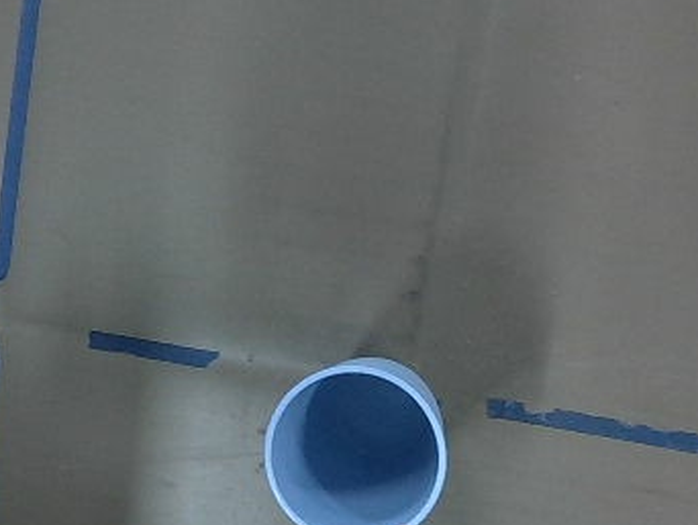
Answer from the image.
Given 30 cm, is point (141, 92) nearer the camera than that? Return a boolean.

False

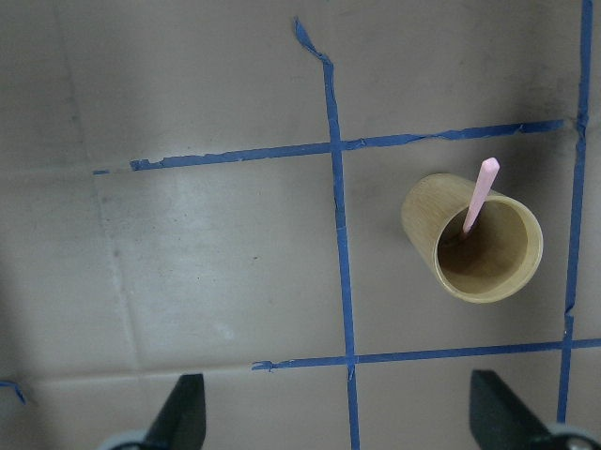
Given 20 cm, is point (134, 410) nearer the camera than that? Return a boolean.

False

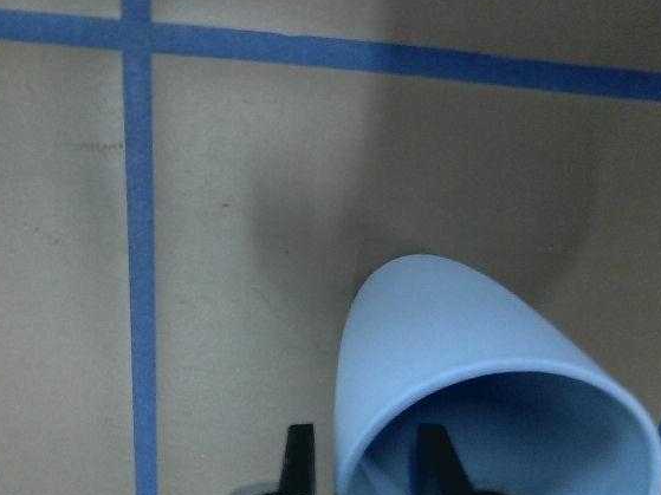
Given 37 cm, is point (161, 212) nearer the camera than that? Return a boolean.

True

